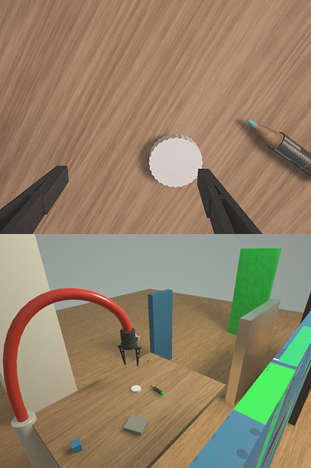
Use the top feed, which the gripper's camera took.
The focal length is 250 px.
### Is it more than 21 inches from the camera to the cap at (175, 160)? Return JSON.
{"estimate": false}

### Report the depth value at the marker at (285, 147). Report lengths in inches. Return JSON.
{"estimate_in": 8.7}

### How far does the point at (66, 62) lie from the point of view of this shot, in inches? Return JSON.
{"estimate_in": 8.7}

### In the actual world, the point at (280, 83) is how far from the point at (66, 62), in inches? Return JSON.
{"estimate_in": 7.5}

